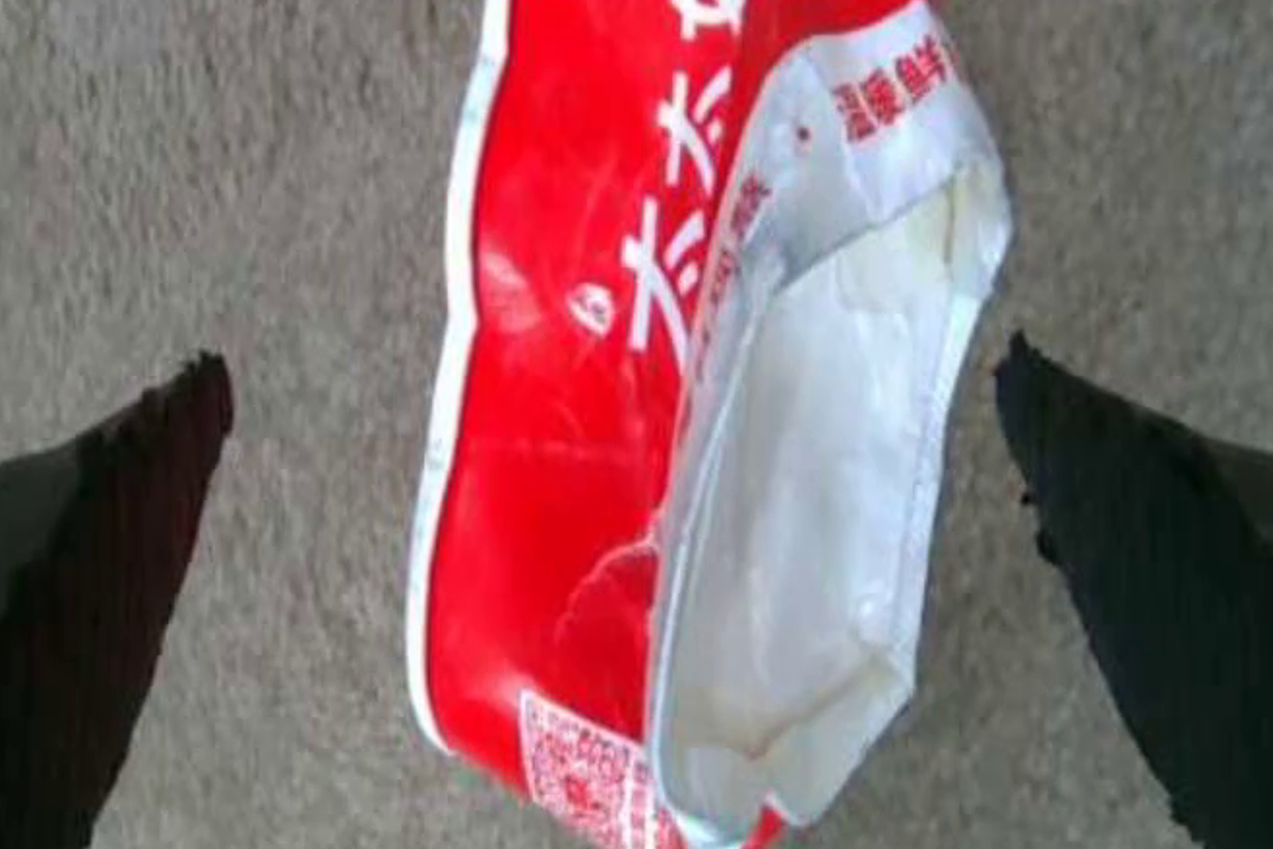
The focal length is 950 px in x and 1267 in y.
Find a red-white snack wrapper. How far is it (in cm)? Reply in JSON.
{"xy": [731, 223], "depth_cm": 13.3}
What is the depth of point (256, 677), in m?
0.261
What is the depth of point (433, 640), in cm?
20.7
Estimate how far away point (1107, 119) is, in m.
0.165
